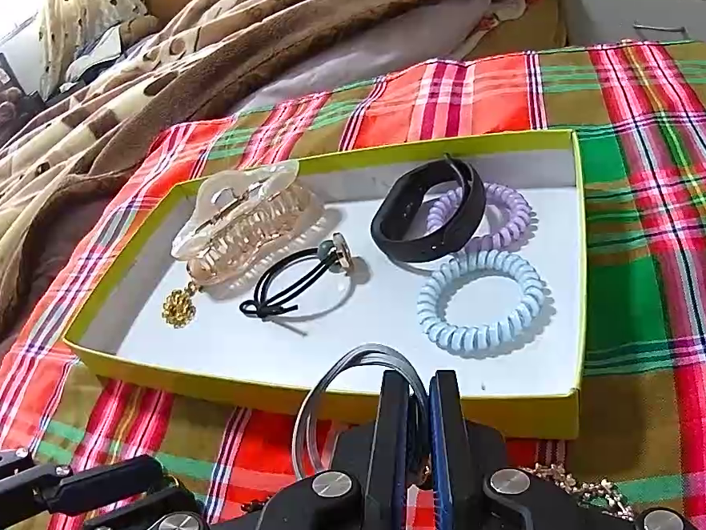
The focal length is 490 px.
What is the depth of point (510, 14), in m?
0.801
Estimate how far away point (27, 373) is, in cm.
28.0
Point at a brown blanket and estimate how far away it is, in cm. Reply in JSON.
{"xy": [23, 197], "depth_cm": 69.7}
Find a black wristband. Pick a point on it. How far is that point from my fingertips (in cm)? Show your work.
Where the fingertips would meet: pixel (417, 398), depth ≈ 12.9 cm
Black wristband: pixel (397, 211), depth ≈ 25.4 cm
Ahead = object depth - fingertip depth = 25.4 - 12.9 = 12.5 cm
Right of the fingertips ≈ -0.9 cm
Down from the fingertips ≈ -6.3 cm
Straight-line distance = √(ahead² + right² + down²) = √(12.5² + (-0.9)² + (-6.3)²) = 14.0 cm
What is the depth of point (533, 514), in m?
0.068
